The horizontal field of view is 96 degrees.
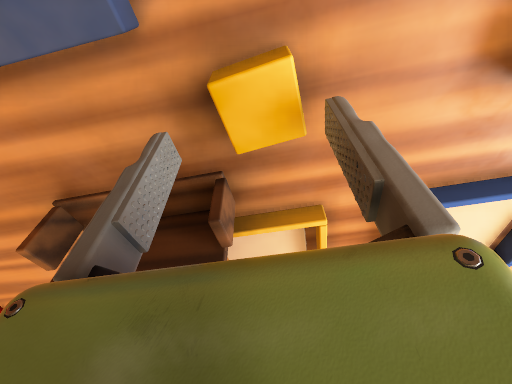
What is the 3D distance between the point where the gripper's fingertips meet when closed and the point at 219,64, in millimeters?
47

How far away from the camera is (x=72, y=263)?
0.08 meters

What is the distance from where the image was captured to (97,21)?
113mm

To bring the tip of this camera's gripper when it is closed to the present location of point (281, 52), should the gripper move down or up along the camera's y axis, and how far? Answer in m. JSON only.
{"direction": "up", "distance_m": 0.040}

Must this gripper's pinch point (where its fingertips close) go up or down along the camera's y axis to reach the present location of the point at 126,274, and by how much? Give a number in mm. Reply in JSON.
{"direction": "down", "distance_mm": 57}

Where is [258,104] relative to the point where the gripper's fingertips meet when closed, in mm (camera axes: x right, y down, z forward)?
(7, -15, -4)

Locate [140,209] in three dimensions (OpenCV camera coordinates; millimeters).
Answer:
(-50, 8, 101)

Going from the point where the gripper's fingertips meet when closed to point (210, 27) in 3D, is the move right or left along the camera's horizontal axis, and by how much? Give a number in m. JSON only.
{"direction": "left", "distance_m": 0.021}

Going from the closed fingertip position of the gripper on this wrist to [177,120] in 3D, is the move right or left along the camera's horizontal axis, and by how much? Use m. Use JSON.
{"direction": "left", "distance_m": 0.052}

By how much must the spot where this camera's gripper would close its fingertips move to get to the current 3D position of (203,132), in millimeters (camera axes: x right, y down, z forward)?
(-35, -8, 37)

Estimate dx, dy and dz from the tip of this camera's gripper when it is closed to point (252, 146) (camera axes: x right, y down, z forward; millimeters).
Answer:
(3, 6, 16)

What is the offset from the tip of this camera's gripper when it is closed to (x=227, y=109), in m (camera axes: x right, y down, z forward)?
(-0.012, -0.012, -0.002)

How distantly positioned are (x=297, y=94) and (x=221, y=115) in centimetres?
4.7

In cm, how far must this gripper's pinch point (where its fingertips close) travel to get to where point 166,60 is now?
6.7

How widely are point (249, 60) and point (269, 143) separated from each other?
0.167 ft

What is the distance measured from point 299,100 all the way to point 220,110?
47 millimetres

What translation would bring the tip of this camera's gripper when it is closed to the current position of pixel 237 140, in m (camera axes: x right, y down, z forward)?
(-0.007, 0.003, 0.013)

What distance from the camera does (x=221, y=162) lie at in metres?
0.20

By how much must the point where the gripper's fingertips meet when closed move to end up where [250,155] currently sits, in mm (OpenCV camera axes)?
(1, 7, 52)

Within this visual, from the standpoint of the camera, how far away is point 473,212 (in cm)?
24.0
